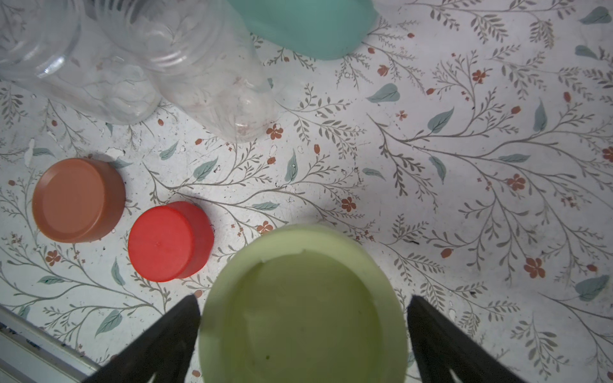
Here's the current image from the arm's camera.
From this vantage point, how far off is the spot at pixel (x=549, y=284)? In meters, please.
0.20 m
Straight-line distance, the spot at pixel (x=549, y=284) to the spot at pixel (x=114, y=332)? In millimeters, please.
430 mm
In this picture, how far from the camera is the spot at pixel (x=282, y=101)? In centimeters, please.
23 cm
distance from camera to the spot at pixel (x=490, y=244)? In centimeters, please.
21 cm
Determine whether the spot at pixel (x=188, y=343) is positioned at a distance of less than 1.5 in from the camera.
no
